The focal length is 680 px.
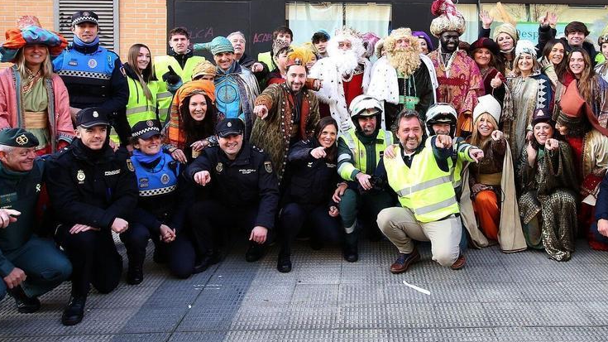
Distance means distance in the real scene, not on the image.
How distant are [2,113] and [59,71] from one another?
77 cm

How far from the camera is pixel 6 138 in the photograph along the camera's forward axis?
453 centimetres

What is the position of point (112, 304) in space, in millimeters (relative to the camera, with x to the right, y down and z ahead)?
(-1378, 964, 5025)

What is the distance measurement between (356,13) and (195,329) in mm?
6352

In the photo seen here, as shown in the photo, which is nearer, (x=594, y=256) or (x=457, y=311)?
(x=457, y=311)

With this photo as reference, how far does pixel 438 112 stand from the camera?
564 centimetres

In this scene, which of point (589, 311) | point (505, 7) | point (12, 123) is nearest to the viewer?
point (589, 311)

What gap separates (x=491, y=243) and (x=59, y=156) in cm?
377

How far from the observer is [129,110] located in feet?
21.3

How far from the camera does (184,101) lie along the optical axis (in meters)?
6.16

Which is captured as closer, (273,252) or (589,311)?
(589,311)

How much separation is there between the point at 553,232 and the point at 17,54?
4740 mm

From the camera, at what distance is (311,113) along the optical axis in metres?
6.26

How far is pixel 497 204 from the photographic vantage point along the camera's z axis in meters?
6.15

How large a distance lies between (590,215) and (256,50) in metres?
5.47

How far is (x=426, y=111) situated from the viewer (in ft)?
21.5

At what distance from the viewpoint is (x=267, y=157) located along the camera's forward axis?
591 cm

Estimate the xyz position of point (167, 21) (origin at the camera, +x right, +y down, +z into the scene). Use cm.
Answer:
(-193, -212, 976)

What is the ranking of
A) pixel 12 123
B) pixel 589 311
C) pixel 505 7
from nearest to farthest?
pixel 589 311, pixel 12 123, pixel 505 7

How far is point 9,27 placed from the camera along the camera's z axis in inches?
387

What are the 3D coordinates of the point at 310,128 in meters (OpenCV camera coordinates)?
(0.07, -0.39, 6.30)

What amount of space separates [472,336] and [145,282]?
2644 millimetres

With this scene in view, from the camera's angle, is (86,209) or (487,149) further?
(487,149)
